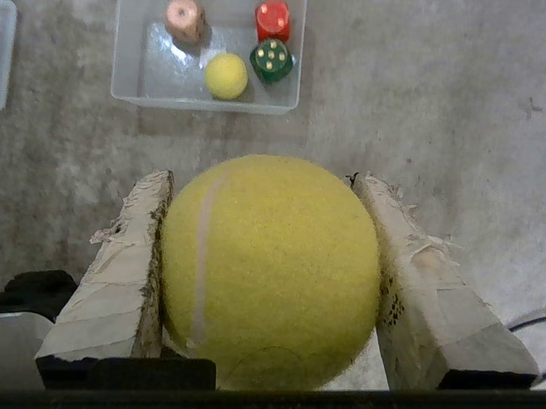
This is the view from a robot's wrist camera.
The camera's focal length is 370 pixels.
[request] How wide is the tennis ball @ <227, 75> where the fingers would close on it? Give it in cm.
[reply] 6.1 centimeters
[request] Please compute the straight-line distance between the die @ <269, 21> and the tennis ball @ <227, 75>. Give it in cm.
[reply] 9.9 centimeters
